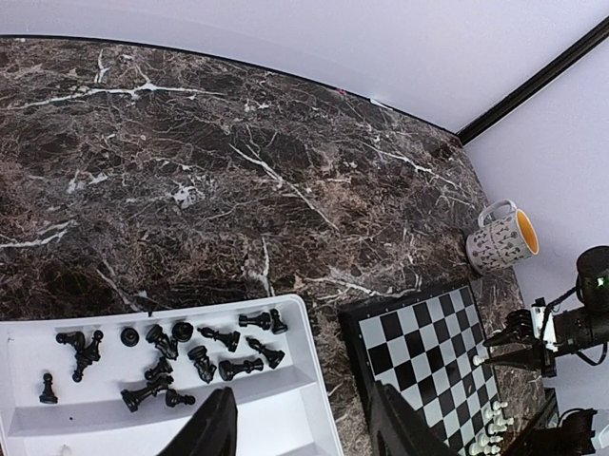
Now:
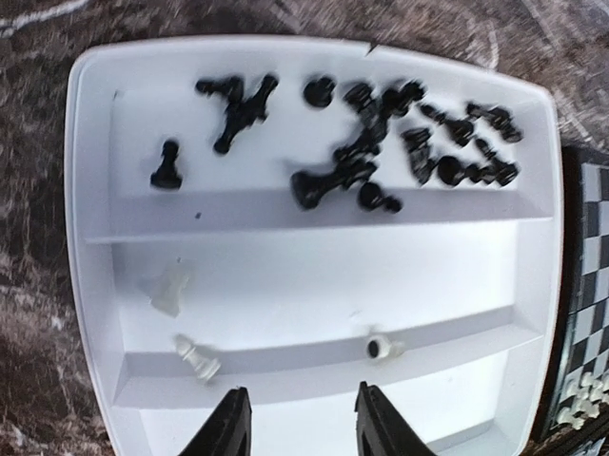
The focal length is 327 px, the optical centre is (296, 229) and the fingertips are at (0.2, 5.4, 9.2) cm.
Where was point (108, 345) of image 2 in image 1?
out of view
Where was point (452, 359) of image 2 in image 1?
out of view
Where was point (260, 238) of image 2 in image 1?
[111, 431]
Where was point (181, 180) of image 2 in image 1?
[57, 397]
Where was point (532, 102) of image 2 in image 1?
[288, 304]
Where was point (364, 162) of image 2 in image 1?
[164, 378]
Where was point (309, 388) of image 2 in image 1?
out of view
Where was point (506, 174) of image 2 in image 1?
[274, 359]
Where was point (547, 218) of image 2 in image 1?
[315, 383]
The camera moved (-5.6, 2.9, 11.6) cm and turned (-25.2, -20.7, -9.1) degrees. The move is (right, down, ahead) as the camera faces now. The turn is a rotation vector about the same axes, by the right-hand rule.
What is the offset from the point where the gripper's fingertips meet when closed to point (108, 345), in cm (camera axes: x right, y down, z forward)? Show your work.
In image 1: out of view, so can't triangulate
Estimated depth ≈ 13.4 cm
Right of the camera ≈ -9.1 cm
Down from the camera ≈ 5.6 cm
From the fingertips = (right, down, depth) - fingertips = (-9.1, 5.6, 13.4) - (0.2, 5.4, 9.2) = (-9.3, 0.2, 4.2) cm
If I closed now, would that point be between the fingertips? no
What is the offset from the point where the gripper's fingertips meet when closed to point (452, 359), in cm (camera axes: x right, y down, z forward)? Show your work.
In image 1: out of view, so can't triangulate
Estimated depth ≈ 17.0 cm
Right of the camera ≈ 9.3 cm
Down from the camera ≈ 7.8 cm
From the fingertips = (right, down, depth) - fingertips = (9.3, 7.8, 17.0) - (0.2, 5.4, 9.2) = (9.1, 2.4, 7.8) cm
If I closed now, would that point be between the fingertips? no
